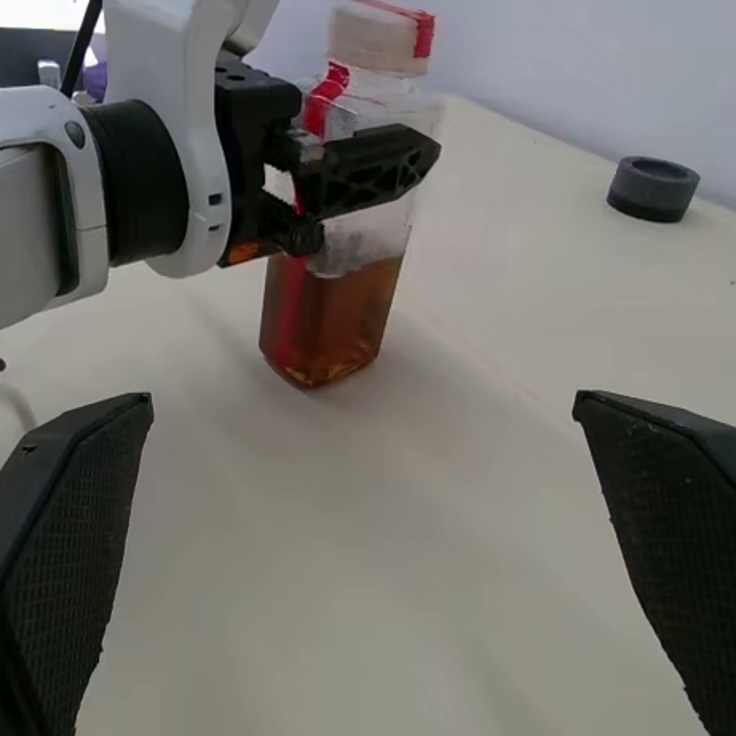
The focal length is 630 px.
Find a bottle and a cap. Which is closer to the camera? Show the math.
Bottle: at (329, 300), depth ≈ 27.2 cm
Cap: at (382, 37), depth ≈ 21.6 cm
Compare the depths: 21.6 < 27.2
Closer: cap
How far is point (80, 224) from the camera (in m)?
0.161
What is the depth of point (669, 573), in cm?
7.8
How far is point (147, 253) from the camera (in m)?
0.188
